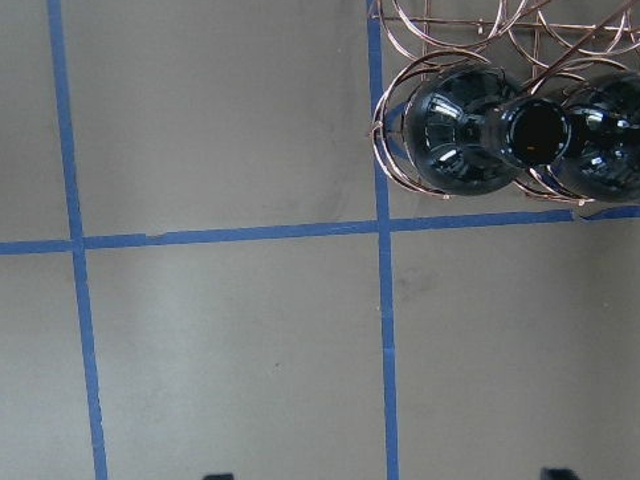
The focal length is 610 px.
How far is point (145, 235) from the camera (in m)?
0.485
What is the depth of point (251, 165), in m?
0.480
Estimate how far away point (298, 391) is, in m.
0.506
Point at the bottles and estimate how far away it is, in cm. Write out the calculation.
Location: (463, 135)
Opposite edges: (451, 67), (510, 180)
Size in the image = √((510 - 451)² + (180 - 67)²) = 127 px
True size ≈ 6.9 cm
Distance = focal length × true size / size in the image = 610 × 6.9 / 127 = 33.1 cm
